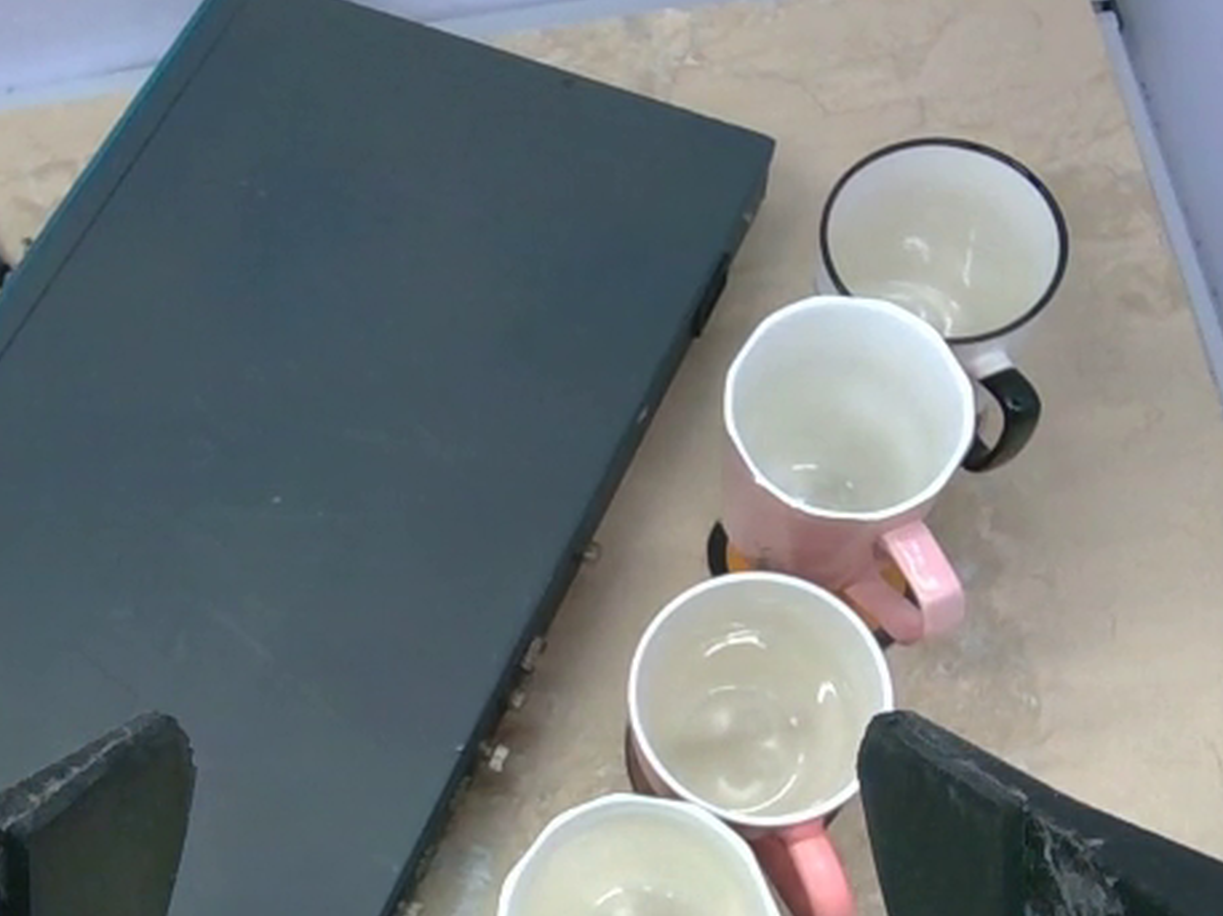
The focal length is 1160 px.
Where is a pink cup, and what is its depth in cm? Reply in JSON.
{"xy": [850, 415], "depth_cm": 41.8}
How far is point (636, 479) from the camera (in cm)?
51.0
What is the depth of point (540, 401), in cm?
47.8
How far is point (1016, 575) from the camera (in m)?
0.482
